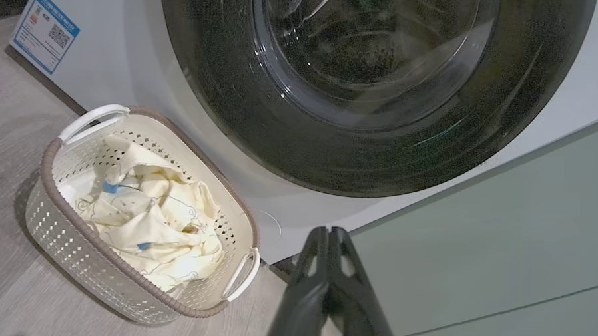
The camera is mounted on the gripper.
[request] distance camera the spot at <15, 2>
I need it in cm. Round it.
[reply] Approx. 51 centimetres.
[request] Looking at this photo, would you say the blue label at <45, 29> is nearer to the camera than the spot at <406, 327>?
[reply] Yep.
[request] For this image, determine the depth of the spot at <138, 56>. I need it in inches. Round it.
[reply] Approx. 19 inches.
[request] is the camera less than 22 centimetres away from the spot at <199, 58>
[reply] Nope.
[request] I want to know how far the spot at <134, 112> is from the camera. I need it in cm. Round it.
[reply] Approx. 49 centimetres.
